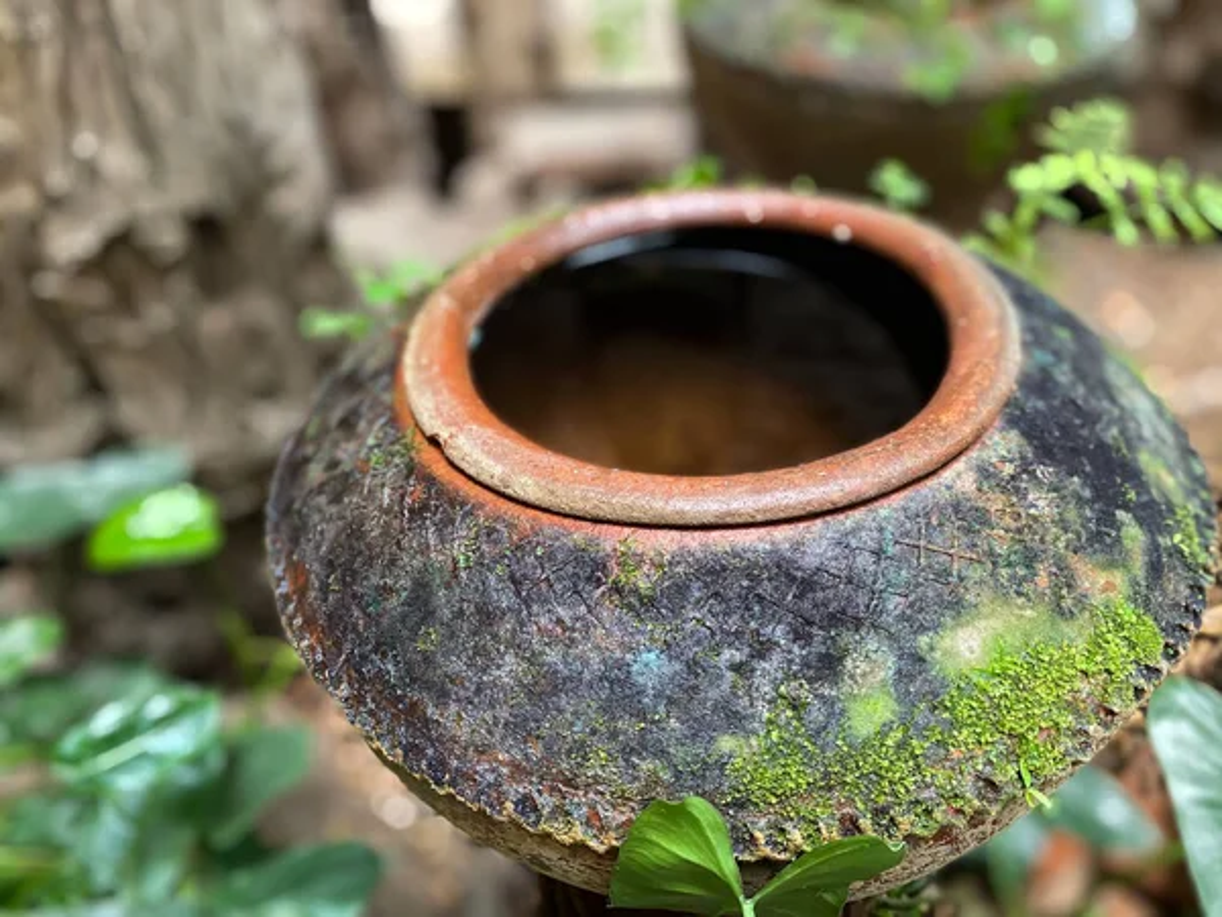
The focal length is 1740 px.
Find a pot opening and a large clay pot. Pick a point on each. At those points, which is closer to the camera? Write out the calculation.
Pot opening: pixel (711, 353), depth ≈ 81.6 cm
Large clay pot: pixel (734, 534), depth ≈ 57.7 cm
Depths: 57.7 < 81.6
Answer: large clay pot
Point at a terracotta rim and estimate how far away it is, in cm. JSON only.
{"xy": [709, 496], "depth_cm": 57.6}
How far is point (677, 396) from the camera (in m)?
0.822
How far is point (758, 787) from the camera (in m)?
0.559
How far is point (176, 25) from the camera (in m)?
1.014
